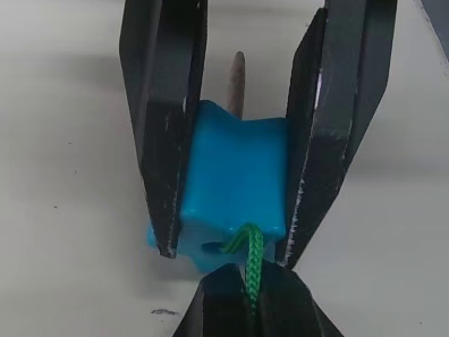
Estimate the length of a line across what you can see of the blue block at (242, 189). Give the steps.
True span ≈ 2.0 cm
Edges: (186, 184), (283, 193)
Span in pixels = sqrt((283 - 186)^2 + (193 - 184)^2) = 97 px
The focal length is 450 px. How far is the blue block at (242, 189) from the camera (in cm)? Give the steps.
Distance from the camera = focal length * true span / span in pixels = 450 * 2.0 / 97 = 9.3 cm
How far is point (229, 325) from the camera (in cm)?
7.6
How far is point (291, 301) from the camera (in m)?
0.08
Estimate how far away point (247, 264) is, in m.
0.09
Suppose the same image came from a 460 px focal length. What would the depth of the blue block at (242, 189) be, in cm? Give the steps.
Distance from the camera = focal length * true span / span in pixels = 460 * 2.0 / 97 = 9.5 cm
